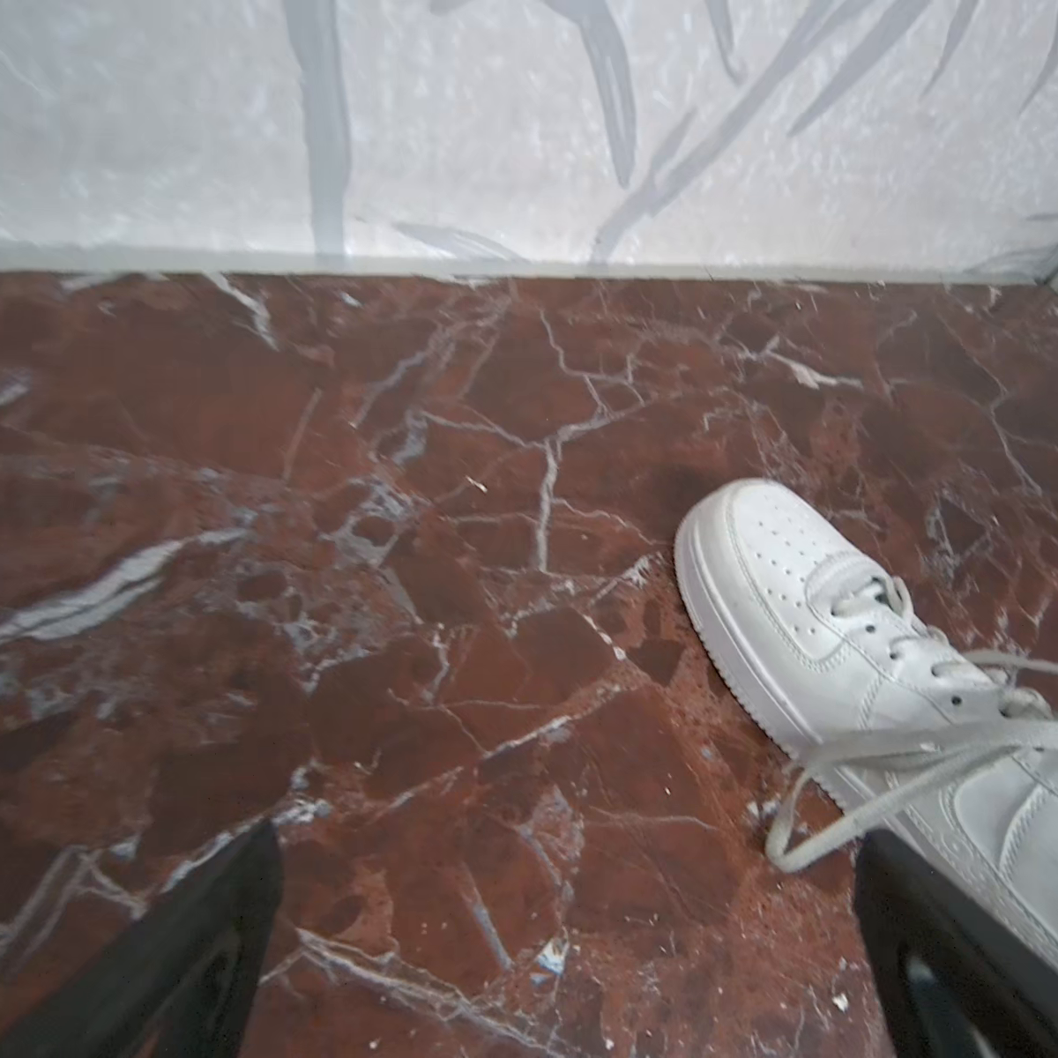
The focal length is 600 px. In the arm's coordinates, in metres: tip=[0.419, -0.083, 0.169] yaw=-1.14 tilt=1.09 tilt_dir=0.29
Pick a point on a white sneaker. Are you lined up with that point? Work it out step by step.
White sneaker: pixel (941, 755)
Where the gripper would land, going straight down: (444, 928)
Error right in the picture ≈ 0.171 m
Error up in the picture ≈ 0.049 m
Picture right, in the arm's axes = (cos(yaw), sin(yaw)) = (cos(-1.14), sin(-1.14)) = (0.418, -0.909)
Picture up, in the arm's axes = (-sin(yaw), cos(yaw)) = (0.909, 0.418)
Move = error right × picture right + error up × picture up = 0.171 × (0.418, -0.909) + 0.049 × (0.909, 0.418) = (0.116, -0.135) m
Goal = tip + move = (0.419, -0.083) + (0.116, -0.135) = (0.535, -0.218) m
Length of the move = √(0.116² + (-0.135)²) = 0.178 m
Lined up (within 0.02 m)? 0.178 ≥ 0.02, so no
